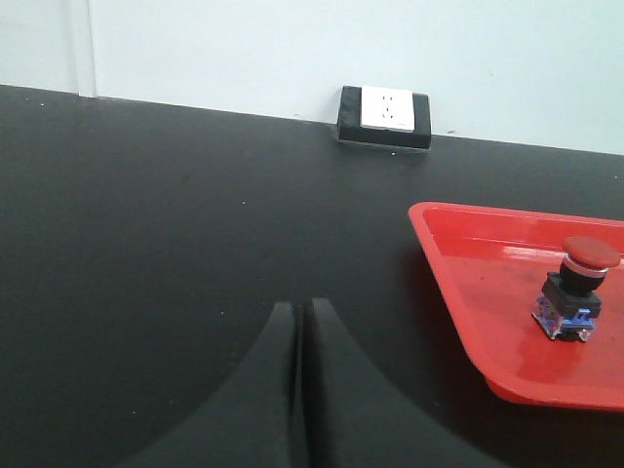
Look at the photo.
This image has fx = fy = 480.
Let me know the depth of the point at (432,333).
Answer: 14.6 inches.
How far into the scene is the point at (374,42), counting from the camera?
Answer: 31.0 inches.
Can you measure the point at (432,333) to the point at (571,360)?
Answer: 3.9 inches.
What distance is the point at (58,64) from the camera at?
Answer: 32.0 inches.
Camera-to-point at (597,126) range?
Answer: 33.3 inches.
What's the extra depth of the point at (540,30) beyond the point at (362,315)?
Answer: 15.5 inches.
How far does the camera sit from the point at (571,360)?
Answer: 14.1 inches.
